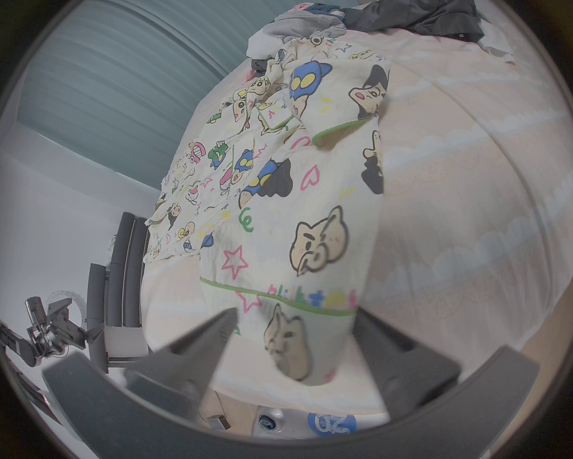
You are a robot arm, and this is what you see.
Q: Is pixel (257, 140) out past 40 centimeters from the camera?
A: No.
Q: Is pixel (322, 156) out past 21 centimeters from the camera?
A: No.
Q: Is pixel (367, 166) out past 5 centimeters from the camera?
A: Yes.
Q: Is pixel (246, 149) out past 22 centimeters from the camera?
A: No.
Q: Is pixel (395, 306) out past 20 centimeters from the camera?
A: No.
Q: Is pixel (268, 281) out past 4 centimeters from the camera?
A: Yes.
